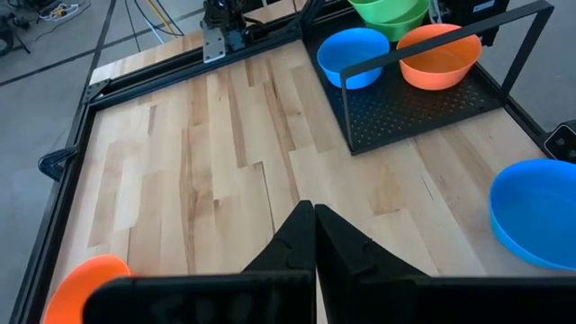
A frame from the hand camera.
1. I'm aiming for the blue bowl at (533, 192): left or right from here?
Right
2. Along the approach vector, what's the offset from the TCP to the blue bowl at (533, 192) in cm? A rough figure will do.
Approximately 21 cm
